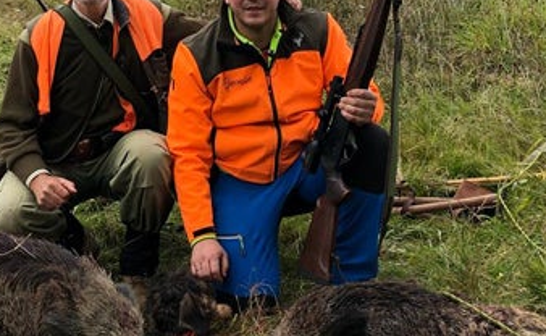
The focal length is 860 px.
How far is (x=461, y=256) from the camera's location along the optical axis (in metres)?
4.61

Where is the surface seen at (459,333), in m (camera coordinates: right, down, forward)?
(0.78, 0.69, 3.58)

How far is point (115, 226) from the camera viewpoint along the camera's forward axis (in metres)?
5.48

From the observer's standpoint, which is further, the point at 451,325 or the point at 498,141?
the point at 498,141

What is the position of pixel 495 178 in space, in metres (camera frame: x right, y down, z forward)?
(1.37, 0.07, 5.36)

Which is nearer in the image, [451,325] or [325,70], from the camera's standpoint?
[451,325]

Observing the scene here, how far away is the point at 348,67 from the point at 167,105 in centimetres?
109

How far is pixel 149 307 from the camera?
4.32 metres

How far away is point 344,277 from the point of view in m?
4.49

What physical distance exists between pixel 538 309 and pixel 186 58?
214 cm

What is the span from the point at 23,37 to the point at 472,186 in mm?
2801

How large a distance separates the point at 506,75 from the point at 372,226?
2891mm

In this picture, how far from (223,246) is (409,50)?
3.53m

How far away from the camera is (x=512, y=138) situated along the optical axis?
19.6ft

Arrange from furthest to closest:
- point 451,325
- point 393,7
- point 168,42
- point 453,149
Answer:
point 453,149 → point 168,42 → point 393,7 → point 451,325

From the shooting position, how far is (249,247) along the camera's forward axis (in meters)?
4.45

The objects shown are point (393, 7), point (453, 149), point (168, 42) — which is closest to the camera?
point (393, 7)

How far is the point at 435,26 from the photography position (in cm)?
755

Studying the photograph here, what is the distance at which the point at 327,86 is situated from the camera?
4.54 meters

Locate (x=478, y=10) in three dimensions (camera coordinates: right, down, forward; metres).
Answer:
(1.80, -1.38, 7.64)

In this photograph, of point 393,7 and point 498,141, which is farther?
point 498,141

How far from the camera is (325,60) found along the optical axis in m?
4.52

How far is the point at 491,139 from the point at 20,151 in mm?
3209
